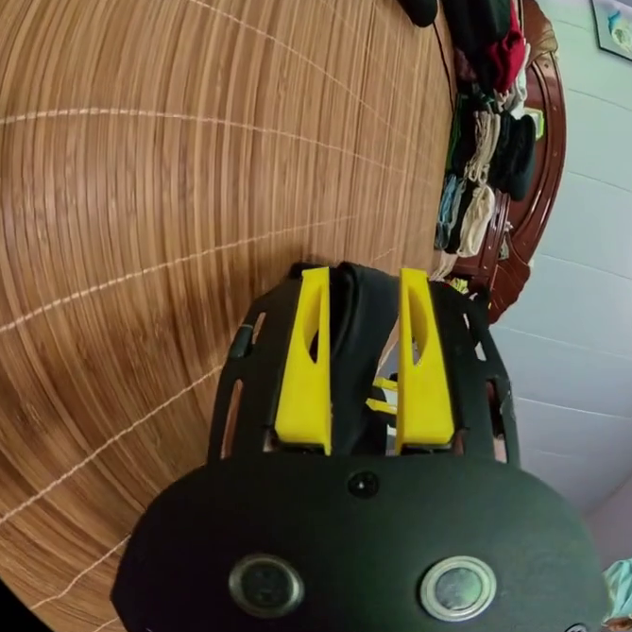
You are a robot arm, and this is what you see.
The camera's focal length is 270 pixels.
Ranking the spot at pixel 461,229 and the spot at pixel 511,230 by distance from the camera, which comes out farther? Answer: spot at pixel 511,230
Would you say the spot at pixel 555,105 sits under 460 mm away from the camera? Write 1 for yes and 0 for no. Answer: 0
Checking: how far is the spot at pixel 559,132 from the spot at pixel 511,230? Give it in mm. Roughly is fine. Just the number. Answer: 841
